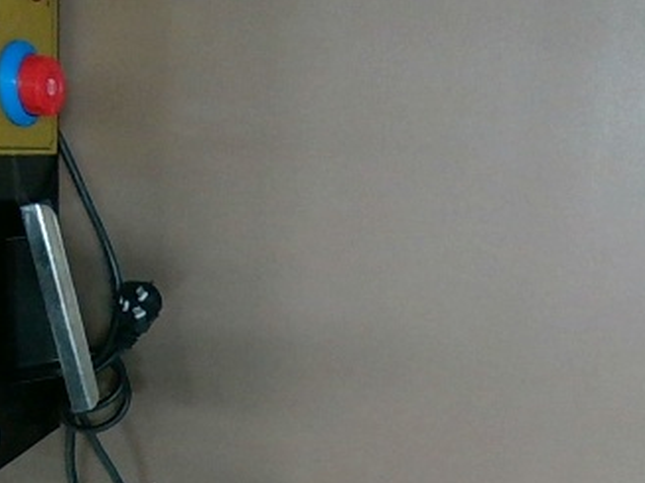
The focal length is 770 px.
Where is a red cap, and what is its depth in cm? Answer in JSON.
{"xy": [40, 77], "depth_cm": 49.9}
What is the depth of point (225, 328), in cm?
61.2
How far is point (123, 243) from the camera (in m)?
0.60
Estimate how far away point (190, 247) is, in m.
0.60
